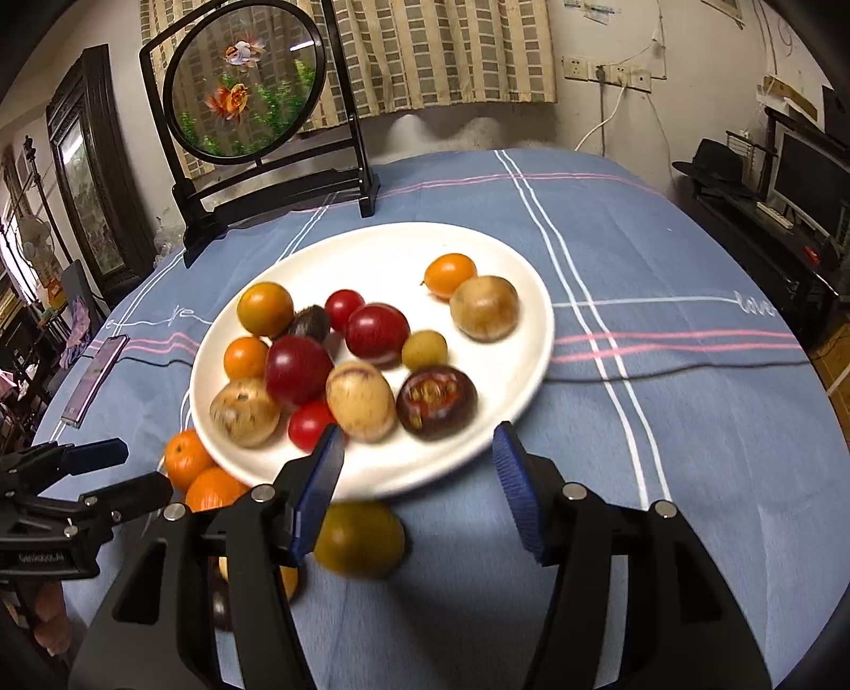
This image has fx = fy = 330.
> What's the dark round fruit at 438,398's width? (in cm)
About 4.1 cm
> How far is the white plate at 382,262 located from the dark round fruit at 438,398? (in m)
About 0.174 m
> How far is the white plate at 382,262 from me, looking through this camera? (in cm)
About 29.1 cm
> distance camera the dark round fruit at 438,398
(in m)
About 0.158 m
